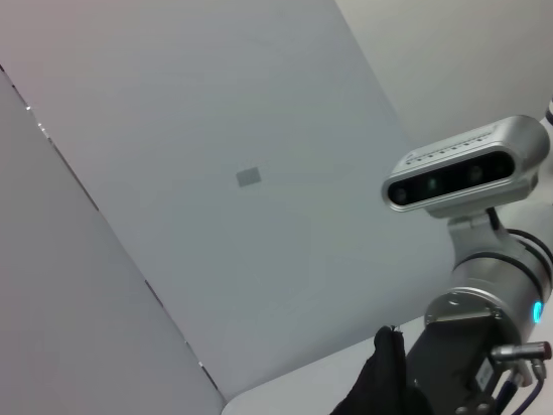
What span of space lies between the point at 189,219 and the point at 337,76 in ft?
0.89

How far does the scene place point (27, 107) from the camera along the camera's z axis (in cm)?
79.2

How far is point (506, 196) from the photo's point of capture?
33.3cm

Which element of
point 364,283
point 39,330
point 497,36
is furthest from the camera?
point 364,283

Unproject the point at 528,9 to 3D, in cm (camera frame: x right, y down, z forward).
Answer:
(29.1, -22.9, 72.5)

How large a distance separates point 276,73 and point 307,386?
1.328ft

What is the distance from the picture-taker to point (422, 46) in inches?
29.63

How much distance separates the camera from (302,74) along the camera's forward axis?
0.77 m

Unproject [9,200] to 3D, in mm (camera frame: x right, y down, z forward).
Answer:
(-294, -7, 675)

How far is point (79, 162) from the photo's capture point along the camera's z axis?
0.81 meters

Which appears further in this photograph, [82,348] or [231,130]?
[231,130]

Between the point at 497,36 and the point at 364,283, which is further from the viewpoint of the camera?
the point at 364,283

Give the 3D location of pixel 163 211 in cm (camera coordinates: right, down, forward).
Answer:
(-15.2, 0.5, 82.5)

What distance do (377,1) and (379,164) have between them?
199mm

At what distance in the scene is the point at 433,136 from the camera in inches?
30.81

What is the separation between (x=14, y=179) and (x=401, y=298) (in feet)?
1.68

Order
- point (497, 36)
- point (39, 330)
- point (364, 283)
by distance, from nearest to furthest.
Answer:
point (39, 330), point (497, 36), point (364, 283)

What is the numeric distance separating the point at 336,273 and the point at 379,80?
0.26m

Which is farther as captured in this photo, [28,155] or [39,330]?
[28,155]

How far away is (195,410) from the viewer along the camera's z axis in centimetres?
82.0

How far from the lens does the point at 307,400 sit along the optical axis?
0.77 m

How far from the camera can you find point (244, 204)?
81.7cm

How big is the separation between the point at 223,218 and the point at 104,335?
8.54 inches
